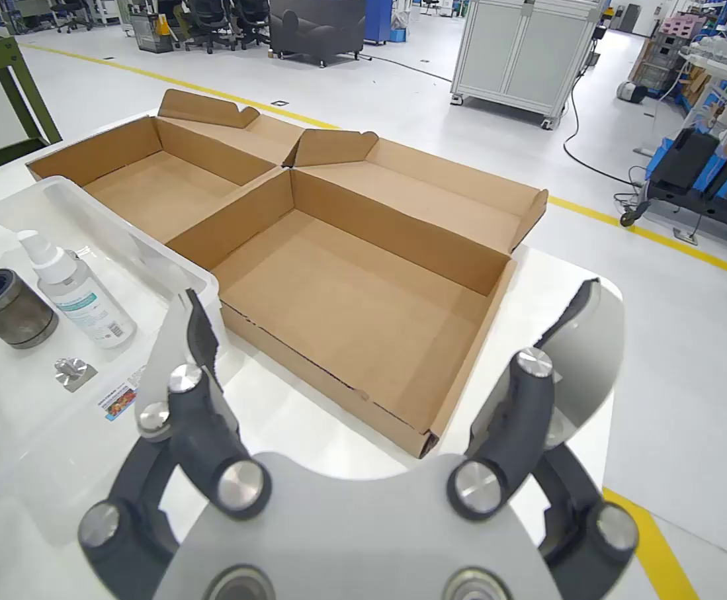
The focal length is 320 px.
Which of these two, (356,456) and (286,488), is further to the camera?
(356,456)

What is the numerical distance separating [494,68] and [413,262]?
2.525m

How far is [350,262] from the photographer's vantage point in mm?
413

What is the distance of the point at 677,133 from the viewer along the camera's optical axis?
242.1cm

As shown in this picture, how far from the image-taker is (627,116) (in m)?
2.593

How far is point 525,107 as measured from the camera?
7.142 feet

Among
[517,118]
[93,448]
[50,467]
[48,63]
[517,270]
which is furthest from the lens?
[48,63]

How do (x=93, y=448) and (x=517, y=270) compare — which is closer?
(x=93, y=448)

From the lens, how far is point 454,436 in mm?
290

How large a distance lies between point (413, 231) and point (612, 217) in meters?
1.704

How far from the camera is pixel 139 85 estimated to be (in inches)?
95.97

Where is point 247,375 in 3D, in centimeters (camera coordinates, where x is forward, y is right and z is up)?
(31.6, -11.4, -7.3)

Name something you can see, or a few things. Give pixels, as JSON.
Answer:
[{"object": "clear tray", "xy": [127, 231]}, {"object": "black cylinder", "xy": [7, 316]}]

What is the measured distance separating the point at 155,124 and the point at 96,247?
27.9 cm

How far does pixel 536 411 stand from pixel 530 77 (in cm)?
279.1

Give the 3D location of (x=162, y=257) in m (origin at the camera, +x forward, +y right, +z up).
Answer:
(0.290, -0.186, 0.039)

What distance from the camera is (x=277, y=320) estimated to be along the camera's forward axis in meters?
0.353

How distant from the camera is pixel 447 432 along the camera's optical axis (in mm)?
293
